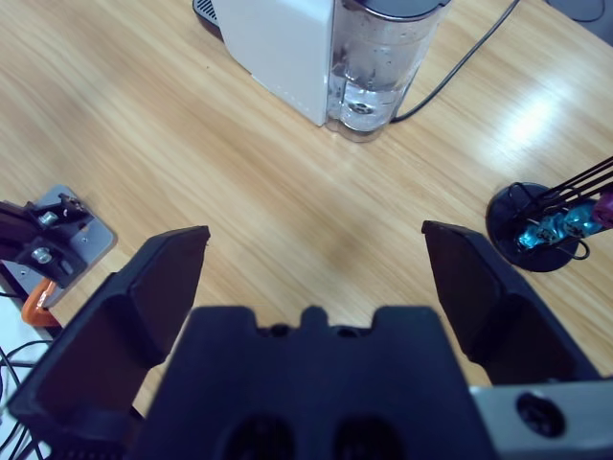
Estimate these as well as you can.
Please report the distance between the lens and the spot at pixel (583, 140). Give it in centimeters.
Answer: Roughly 37.4 cm from the viewpoint.
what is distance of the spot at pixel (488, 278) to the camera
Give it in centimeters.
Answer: I'd say 8.1 cm.
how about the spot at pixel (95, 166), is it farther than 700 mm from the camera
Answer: No
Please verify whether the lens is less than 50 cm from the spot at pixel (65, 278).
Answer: Yes
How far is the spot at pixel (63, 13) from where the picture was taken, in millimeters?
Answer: It's about 420 mm away.
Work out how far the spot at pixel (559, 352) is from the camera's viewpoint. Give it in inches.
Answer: It's roughly 2.5 in from the lens.
